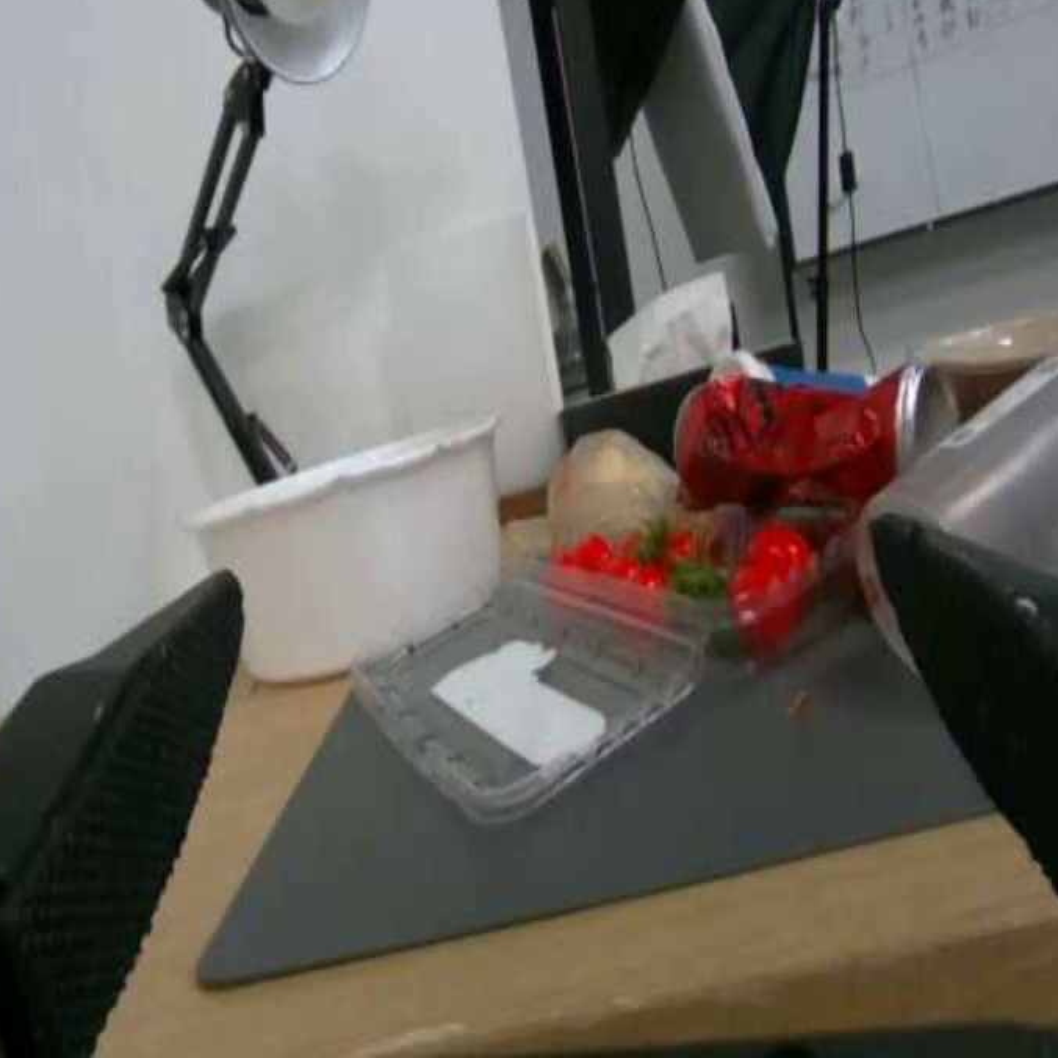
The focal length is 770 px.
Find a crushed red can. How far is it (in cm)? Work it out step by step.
Pixel: (767, 445)
Edge pixels: (813, 387), (819, 505)
Span in the image = √((819 - 813)² + (505 - 387)²) = 118 px
Actual span ≈ 5.8 cm
Depth = focal length · actual span / span in the image = 770 · 5.8 / 118 = 37.8 cm
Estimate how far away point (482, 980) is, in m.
0.208
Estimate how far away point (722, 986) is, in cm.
18.5
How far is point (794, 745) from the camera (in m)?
0.268
